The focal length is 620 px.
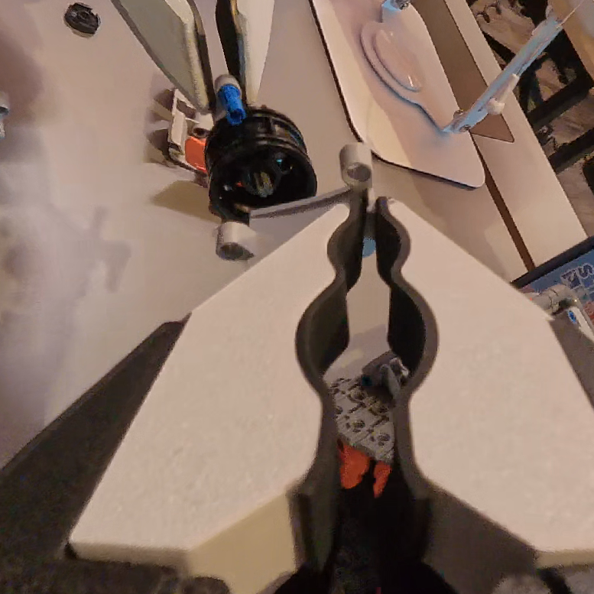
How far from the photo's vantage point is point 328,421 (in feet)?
0.26

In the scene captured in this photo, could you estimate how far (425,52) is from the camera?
57.2 centimetres

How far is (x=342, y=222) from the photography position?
0.393 feet

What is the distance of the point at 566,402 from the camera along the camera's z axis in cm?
7.8

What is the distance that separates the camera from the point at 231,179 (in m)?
0.17

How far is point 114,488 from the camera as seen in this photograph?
0.241 ft

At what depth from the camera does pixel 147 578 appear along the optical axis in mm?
65
